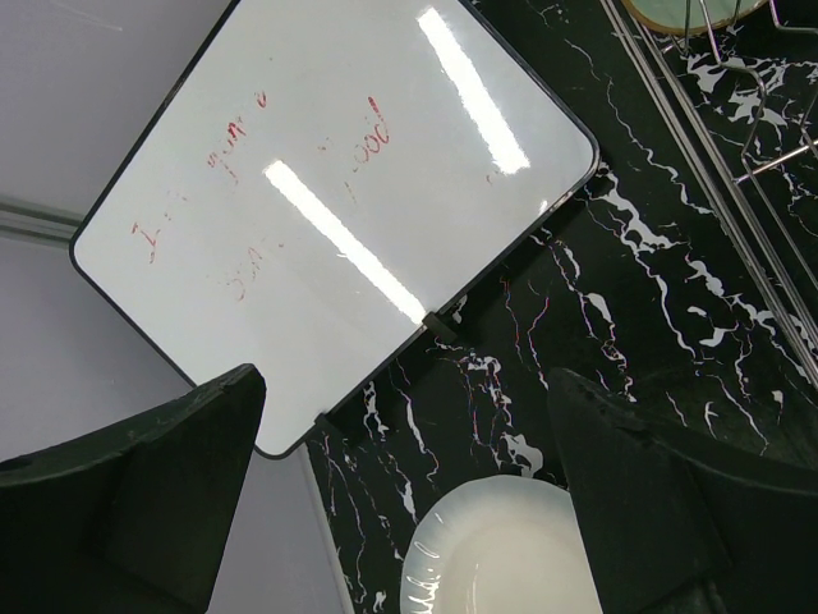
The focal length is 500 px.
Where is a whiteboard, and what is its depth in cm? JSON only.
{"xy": [350, 154], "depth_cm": 40.5}
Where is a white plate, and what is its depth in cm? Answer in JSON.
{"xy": [495, 549], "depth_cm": 38.0}
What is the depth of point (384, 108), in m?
0.391
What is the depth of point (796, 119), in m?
0.309
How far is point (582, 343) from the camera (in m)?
0.376
